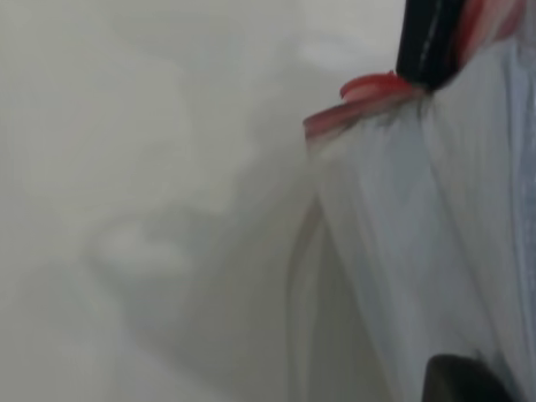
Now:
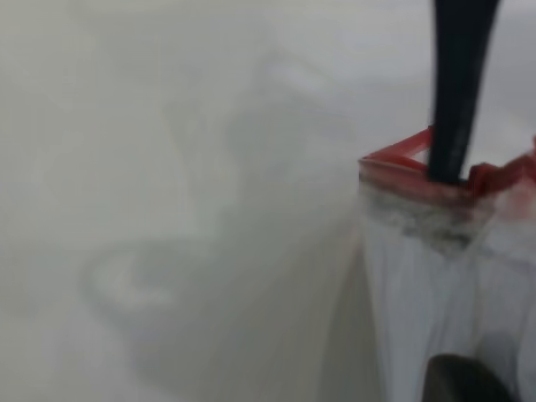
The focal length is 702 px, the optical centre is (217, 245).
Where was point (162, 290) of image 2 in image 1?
[197, 247]
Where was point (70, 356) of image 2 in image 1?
[106, 311]
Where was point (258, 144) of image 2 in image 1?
[292, 102]
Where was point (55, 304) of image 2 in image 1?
[90, 262]
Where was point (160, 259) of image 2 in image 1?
[194, 217]
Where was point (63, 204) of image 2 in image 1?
[97, 166]
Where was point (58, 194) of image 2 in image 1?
[91, 156]
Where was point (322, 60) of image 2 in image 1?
[358, 18]
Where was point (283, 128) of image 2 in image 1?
[318, 86]
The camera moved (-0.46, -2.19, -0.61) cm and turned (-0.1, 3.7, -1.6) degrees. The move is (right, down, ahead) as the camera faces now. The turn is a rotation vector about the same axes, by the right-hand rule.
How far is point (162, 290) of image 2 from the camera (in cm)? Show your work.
In image 1: (197, 247)
Lens distortion: small
With the camera's turn undone = (197, 247) rotated by (0.1, -3.7, 1.6) degrees = (151, 245)
Disparity in y = 245 - 290 = -45 px
Pixels from centre = 245 - 245 = 0 px
Depth = (focal length × move down - pixels from centre × move ahead) / disparity = (702 × (-2.19) - 0 × (-0.61)) / (-45) = (-1537.38 - 0) / (-45) = -1537.38 / (-45) = 34.2 cm
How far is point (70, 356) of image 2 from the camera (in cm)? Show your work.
In image 1: (106, 311)
Lens distortion: small
With the camera's turn undone = (106, 311) rotated by (0.1, -3.7, 1.6) degrees = (57, 307)
Disparity in y = 307 - 356 = -49 px
Pixels from centre = 307 - 245 = 62 px
Depth = (focal length × move down - pixels from centre × move ahead) / disparity = (702 × (-2.19) - 62 × (-0.61)) / (-49) = (-1537.38 - (-37.82)) / (-49) = -1499.56 / (-49) = 30.6 cm
